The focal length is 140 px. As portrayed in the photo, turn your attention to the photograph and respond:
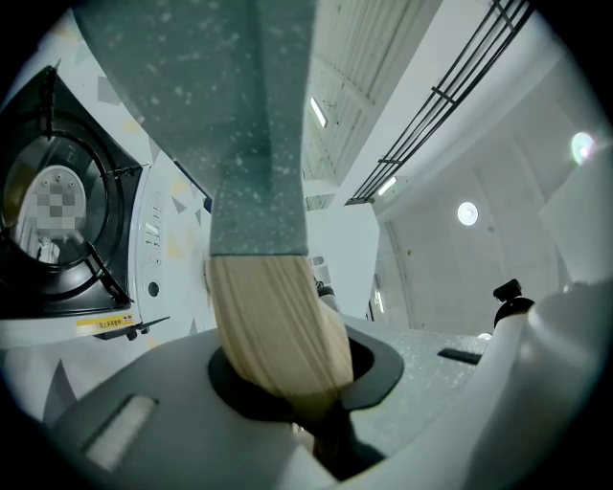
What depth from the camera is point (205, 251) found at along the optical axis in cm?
48.4

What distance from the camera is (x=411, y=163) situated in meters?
2.645

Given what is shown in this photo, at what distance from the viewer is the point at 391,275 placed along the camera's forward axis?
20.054 feet

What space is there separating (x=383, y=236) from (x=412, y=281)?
2.388 m

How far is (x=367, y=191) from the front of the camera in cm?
352.7

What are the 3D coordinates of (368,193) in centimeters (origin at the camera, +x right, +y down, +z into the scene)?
(173.1, -133.3, 362.7)

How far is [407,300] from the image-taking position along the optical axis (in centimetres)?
524.0

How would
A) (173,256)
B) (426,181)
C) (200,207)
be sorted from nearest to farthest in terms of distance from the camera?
(173,256) < (200,207) < (426,181)

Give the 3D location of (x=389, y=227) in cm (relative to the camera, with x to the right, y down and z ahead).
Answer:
(383.7, -70.7, 597.8)

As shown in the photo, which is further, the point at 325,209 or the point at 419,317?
the point at 419,317

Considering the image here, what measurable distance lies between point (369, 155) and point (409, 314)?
21.721ft

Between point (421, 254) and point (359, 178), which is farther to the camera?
point (421, 254)

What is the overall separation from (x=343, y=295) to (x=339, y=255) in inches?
37.76

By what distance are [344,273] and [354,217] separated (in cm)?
149.1

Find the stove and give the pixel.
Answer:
(48, 272)

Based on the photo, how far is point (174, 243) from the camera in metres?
0.317

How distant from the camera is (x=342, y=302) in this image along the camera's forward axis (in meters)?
3.184

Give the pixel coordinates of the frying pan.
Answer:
(239, 115)

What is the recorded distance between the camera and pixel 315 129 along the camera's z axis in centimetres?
358.8
